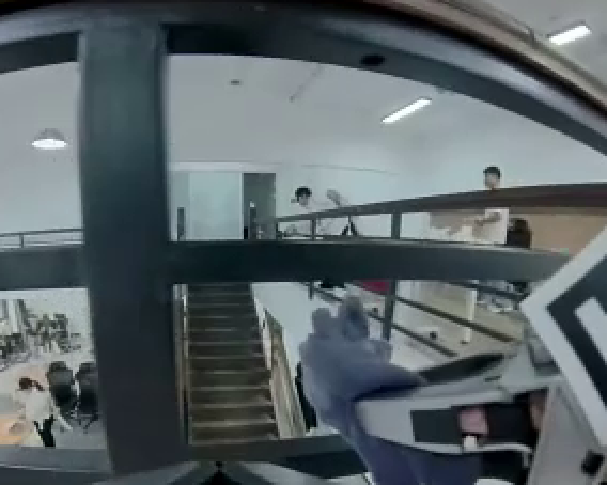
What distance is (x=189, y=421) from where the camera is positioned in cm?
364.4

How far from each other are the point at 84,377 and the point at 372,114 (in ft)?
25.863

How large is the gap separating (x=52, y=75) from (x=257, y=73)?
3.436 metres

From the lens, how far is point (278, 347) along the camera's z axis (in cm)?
438.6

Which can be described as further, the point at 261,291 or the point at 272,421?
the point at 261,291

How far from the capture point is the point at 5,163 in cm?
473.3

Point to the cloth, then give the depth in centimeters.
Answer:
(362, 370), 20.0 centimeters

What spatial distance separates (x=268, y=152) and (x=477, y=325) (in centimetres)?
559.6

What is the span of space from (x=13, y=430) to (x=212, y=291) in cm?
404.4

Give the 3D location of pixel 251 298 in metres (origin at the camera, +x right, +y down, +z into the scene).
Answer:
(-0.919, 0.992, 5.711)

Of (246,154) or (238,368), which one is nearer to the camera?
(238,368)

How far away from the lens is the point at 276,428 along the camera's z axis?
391.4 cm

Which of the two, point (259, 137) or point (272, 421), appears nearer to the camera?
point (272, 421)

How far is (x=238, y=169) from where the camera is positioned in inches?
312.12

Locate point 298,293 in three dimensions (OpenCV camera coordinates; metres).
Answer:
(-0.052, 0.596, 3.795)

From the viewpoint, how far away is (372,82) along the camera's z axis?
18.392 ft

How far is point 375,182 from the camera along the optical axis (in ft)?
23.625

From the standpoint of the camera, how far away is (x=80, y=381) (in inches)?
181.99
